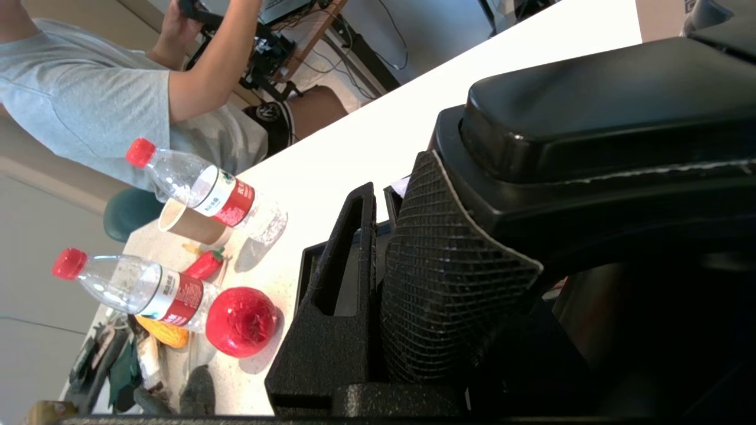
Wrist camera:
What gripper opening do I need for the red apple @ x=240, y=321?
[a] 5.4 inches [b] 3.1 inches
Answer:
b
